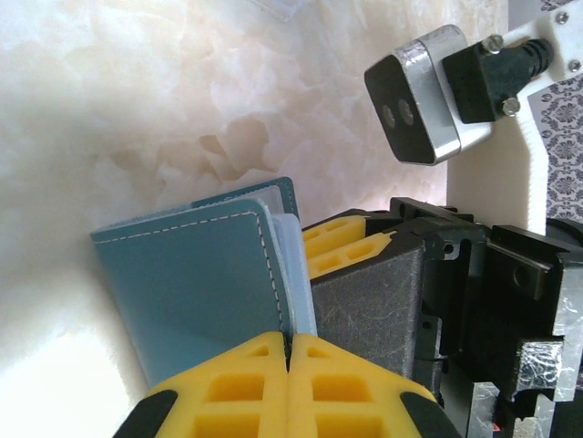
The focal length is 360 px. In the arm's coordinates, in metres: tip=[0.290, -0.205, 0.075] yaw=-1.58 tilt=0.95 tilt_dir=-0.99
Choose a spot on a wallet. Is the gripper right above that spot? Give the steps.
Wallet: pixel (190, 283)
Where the gripper would land: (161, 314)
Gap right in the image ≈ -0.015 m, after correcting for the viewing angle (in raw pixels, the point is right of the landing spot)
Gap up in the image ≈ 0.018 m
Image right, in the arm's axes = (cos(yaw), sin(yaw)) = (cos(-1.58), sin(-1.58)) = (-0.009, -1.000)
Image up, in the arm's axes = (-sin(yaw), cos(yaw)) = (1.000, -0.009)
Move = gap right * image right + gap up * image up = -0.015 * (-0.009, -1.000) + 0.018 * (1.000, -0.009) = (0.018, 0.015) m
Goal = tip + move = (0.290, -0.205) + (0.018, 0.015) = (0.308, -0.190) m
Length of the move = sqrt(0.018^2 + 0.015^2) = 0.023 m
Lined up (within 0.02 m)? 0.023 >= 0.02, so no
